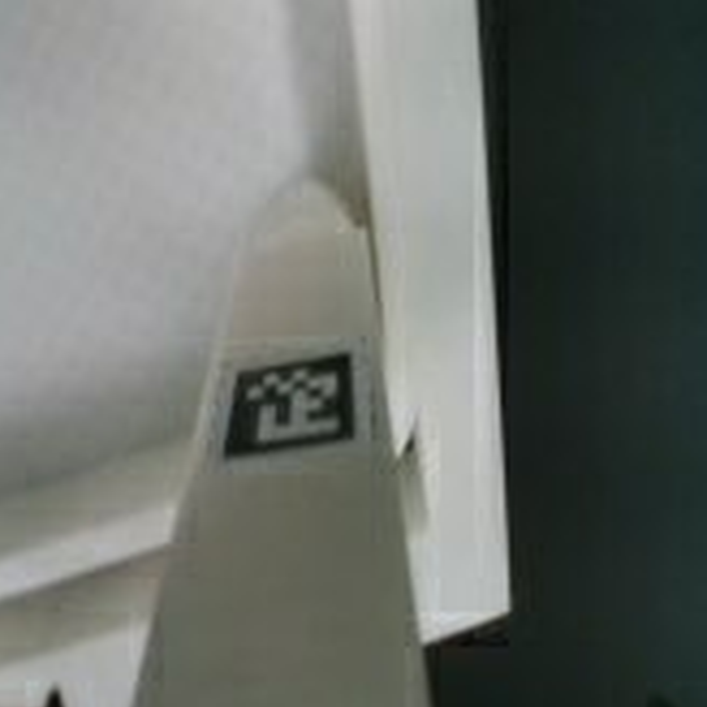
Input: Need depth of the spot at [96, 32] from the camera. Report lengths in centimeters. Tell me briefly.
Output: Around 18.0 cm.
Input: Is the spot at [153, 597] farther from the camera than the spot at [674, 549], or is it the other way around? Answer in a sentence.
Output: That would be the spot at [674, 549].
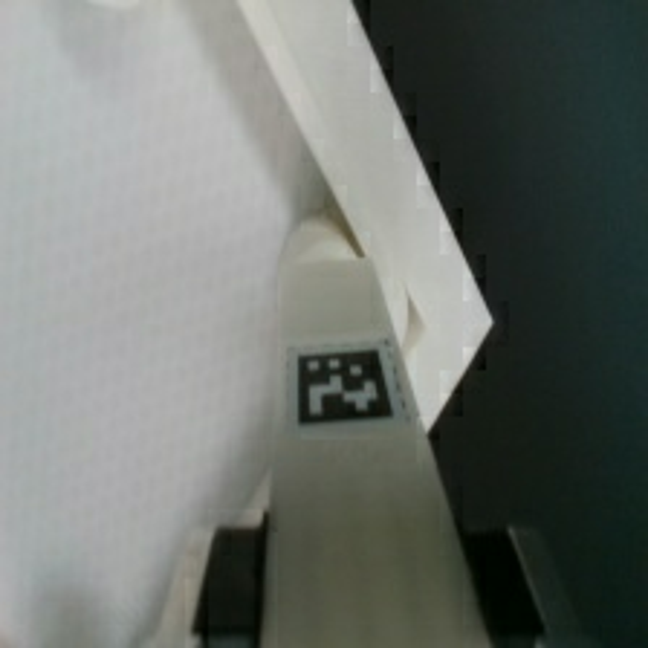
Input: Need depth of the spot at [426, 368] from the camera. Report lengths in centimeters. Tell me briefly.
Output: Around 17.6 cm.
Input: Is the spot at [617, 308] farther from the camera than the spot at [229, 559], or is it the other way around? Answer in a sentence.
Output: That would be the spot at [617, 308].
